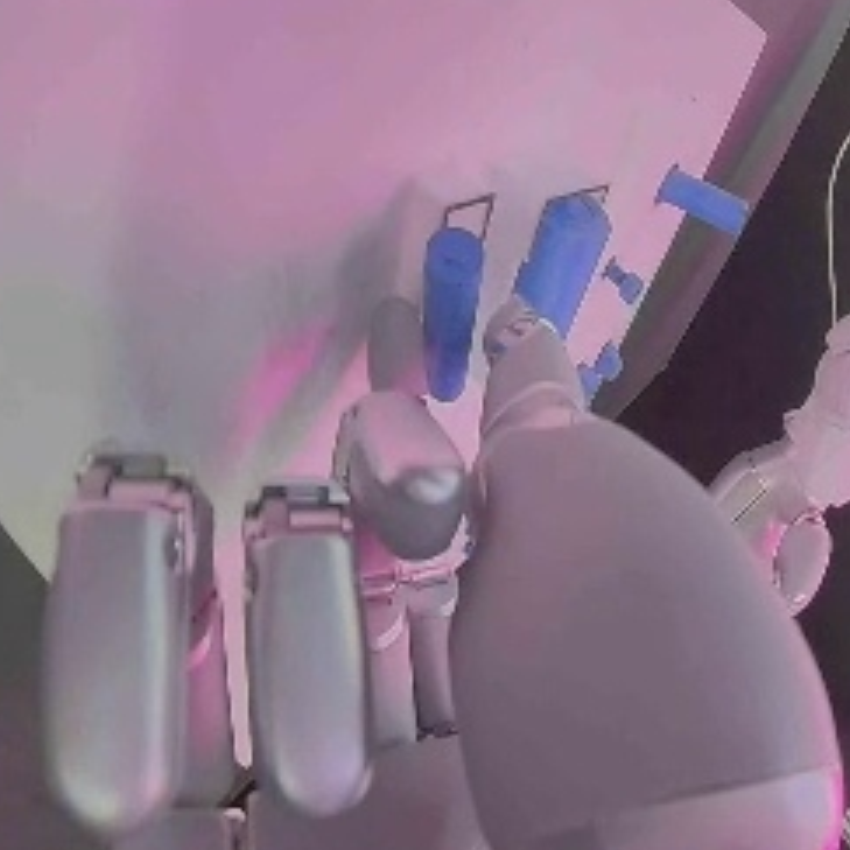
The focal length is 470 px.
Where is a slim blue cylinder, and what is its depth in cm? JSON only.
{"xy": [575, 229], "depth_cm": 13.3}
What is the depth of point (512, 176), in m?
0.137
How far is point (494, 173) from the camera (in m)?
0.130
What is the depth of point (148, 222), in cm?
6.5
